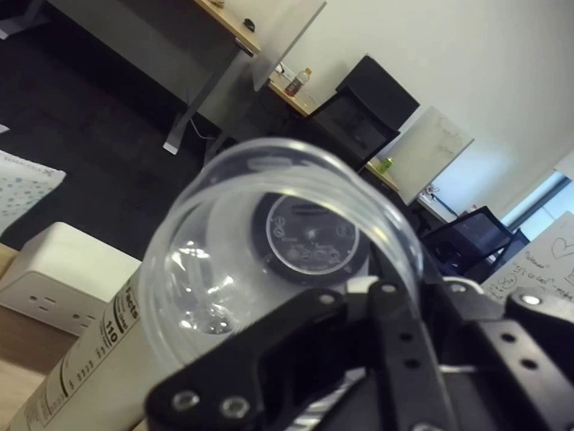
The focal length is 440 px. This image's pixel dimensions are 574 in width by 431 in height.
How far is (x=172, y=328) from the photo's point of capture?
6.67 inches

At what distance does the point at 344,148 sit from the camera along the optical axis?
3.040 m

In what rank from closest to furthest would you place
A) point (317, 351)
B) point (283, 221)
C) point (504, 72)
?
point (317, 351), point (283, 221), point (504, 72)

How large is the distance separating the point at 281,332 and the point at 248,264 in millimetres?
78

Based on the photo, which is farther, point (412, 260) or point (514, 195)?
point (514, 195)

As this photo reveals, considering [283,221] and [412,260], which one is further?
[283,221]

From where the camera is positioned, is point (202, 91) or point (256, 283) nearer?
point (256, 283)

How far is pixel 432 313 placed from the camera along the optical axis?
0.129m

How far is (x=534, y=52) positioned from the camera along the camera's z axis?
374.1 cm

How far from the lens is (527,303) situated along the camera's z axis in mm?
113

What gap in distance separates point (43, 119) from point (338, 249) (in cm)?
260.2

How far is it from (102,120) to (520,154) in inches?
147.36

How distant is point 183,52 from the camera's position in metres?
3.628

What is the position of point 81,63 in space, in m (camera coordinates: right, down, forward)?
(-1.414, -1.047, 3.157)

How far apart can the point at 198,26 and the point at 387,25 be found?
151.0 centimetres

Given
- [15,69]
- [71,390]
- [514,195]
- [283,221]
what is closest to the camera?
[283,221]

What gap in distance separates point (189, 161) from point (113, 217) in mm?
1109

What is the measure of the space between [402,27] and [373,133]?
1.223m

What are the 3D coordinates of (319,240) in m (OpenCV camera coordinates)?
(0.013, 0.010, 0.179)

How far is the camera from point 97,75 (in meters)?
3.206

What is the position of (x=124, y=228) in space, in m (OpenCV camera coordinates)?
(-0.768, 0.065, 2.156)

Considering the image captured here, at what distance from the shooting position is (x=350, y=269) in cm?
17.9

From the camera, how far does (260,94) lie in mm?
3692
